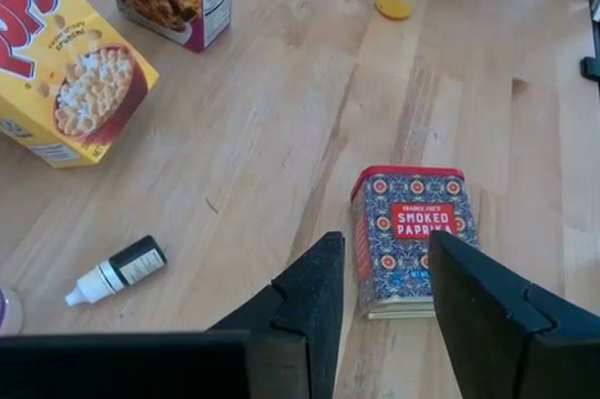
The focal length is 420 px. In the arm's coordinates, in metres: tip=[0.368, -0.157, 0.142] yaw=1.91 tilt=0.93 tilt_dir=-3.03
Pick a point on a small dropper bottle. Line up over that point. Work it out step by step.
Small dropper bottle: at (122, 270)
Going straight down, the gripper lands at: (291, 339)
Error right in the picture ≈ -0.091 m
Error up in the picture ≈ 0.027 m
Picture right, in the arm's axes = (cos(yaw), sin(yaw)) = (cos(1.91), sin(1.91)) = (-0.333, 0.943)
Picture up, in the arm's axes = (-sin(yaw), cos(yaw)) = (-0.943, -0.333)
Move = error right * picture right + error up * picture up = -0.091 * (-0.333, 0.943) + 0.027 * (-0.943, -0.333) = (0.005, -0.095) m
New position = tip + move = (0.368, -0.157) + (0.005, -0.095) = (0.373, -0.252) m
Distance to move = sqrt(0.005^2 + (-0.095)^2) = 0.095 m
Lined up to begin with (within 0.02 m)? 0.095 >= 0.02, so no
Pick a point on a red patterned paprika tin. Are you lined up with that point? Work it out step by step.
Red patterned paprika tin: at (412, 239)
Going straight down, the gripper lands at: (291, 339)
Error right in the picture ≈ 0.056 m
Error up in the picture ≈ 0.046 m
Picture right, in the arm's axes = (cos(yaw), sin(yaw)) = (cos(1.91), sin(1.91)) = (-0.333, 0.943)
Picture up, in the arm's axes = (-sin(yaw), cos(yaw)) = (-0.943, -0.333)
Move = error right * picture right + error up * picture up = 0.056 * (-0.333, 0.943) + 0.046 * (-0.943, -0.333) = (-0.062, 0.037) m
New position = tip + move = (0.368, -0.157) + (-0.062, 0.037) = (0.306, -0.120) m
Distance to move = sqrt((-0.062)^2 + 0.037^2) = 0.072 m
Lined up (within 0.02 m)? 0.072 >= 0.02, so no
